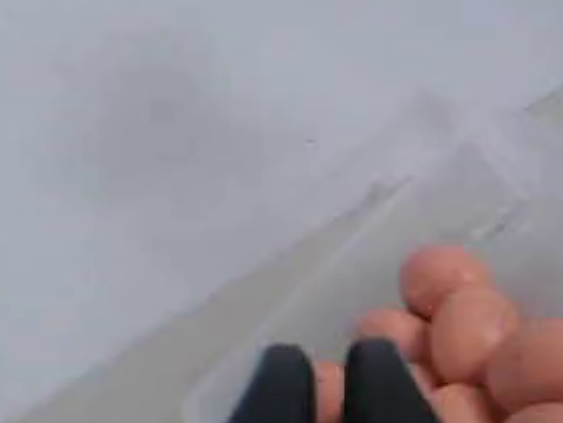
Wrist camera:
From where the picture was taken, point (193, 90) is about 715 mm away.
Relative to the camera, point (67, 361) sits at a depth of 872 mm.
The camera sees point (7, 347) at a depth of 871 mm.
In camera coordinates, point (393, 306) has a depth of 605 mm.
